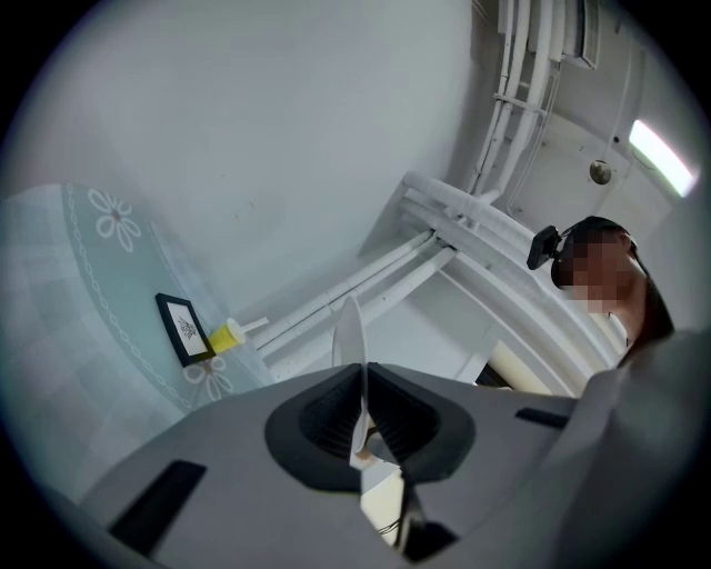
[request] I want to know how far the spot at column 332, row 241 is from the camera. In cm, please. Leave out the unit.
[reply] 101
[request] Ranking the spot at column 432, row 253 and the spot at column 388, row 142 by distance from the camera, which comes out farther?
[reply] spot at column 432, row 253
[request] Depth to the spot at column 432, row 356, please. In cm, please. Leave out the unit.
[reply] 82
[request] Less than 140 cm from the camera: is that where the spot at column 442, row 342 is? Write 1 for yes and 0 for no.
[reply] 1
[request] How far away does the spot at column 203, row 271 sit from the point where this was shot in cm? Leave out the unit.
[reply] 58
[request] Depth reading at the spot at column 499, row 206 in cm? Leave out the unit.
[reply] 134
